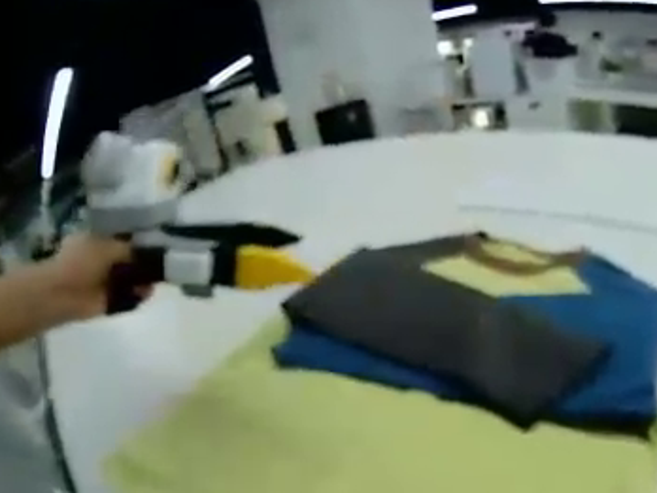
What's the 3D distance pixel <455, 63> to the template at <469, 329> (metres)? Leave out the unit.

2.75

What's the depth of the template at <469, 329> in this frame (metres)? Leave out the unit.

0.27

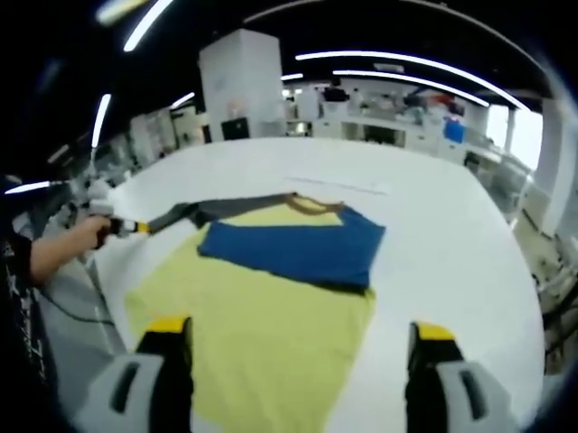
What's the 3D distance the white pillar at <239, 87> to the white table at <434, 234> (metres)? Leave out the unit.

3.07

What's the depth of the white pillar at <239, 87> in this frame (metres)? Leave out the unit.

2.12

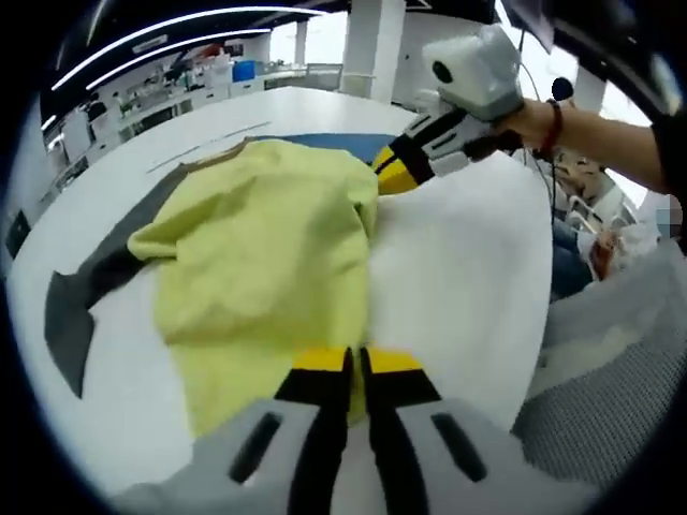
What's the 3D distance the yellow garment at <258, 258> to the white desk at <462, 279> (metres)? Leave out the unit.

0.16

What's the depth of the white desk at <462, 279> in this frame (metres)? Leave out the unit.

0.17

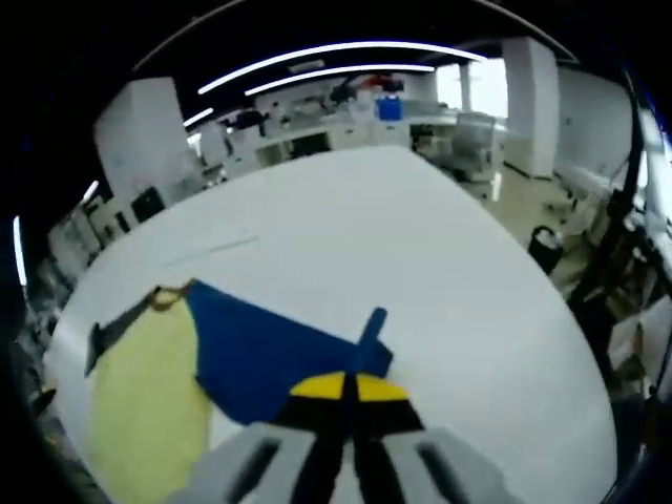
What's the 3D distance the blue sleeve at <268, 351> to pixel <343, 239> (metres)? Leave out the unit.

0.20

What's the depth of pixel <507, 402> in this frame (metres)? Leave out the unit.

0.13

